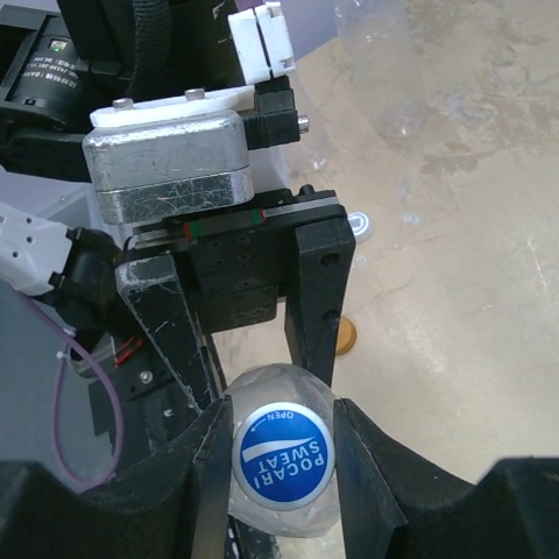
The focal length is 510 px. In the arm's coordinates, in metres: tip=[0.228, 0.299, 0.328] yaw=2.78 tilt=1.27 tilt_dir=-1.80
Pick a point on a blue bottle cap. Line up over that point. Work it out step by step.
Blue bottle cap: pixel (284, 445)
Where the gripper would land: (435, 510)
Error right in the image ≈ 0.005 m, after correcting for the viewing angle (in raw pixels, the point is left of the landing spot)
Error up in the image ≈ -0.012 m, after correcting for the viewing angle (in raw pixels, the point is above the landing spot)
Image right, in the arm's axes = (cos(yaw), sin(yaw)) = (cos(2.78), sin(2.78)) = (-0.935, 0.354)
Image up, in the arm's axes = (-sin(yaw), cos(yaw)) = (-0.354, -0.935)
Move = error right × image right + error up × image up = 0.005 × (-0.935, 0.354) + (-0.012) × (-0.354, -0.935) = (0.000, 0.013) m
Target = tip + move = (0.228, 0.299) + (0.000, 0.013) = (0.228, 0.312) m
Distance to move = √(0.000² + 0.013²) = 0.013 m
Already lined up (within 0.02 m)? 0.013 < 0.02, so yes
